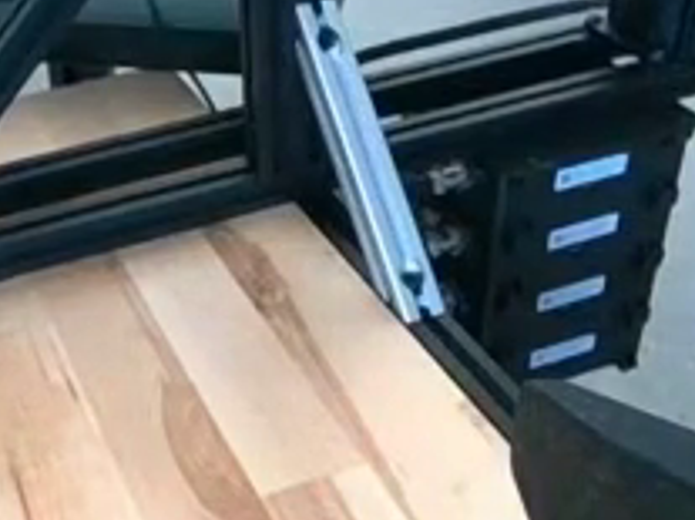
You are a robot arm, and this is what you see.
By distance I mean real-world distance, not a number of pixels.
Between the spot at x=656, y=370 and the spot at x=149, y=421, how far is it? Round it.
1.39 m
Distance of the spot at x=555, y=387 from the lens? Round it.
0.11 m
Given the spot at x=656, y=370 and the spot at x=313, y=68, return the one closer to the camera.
the spot at x=313, y=68
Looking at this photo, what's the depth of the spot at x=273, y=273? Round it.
0.51 m
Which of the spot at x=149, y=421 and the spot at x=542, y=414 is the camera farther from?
the spot at x=149, y=421
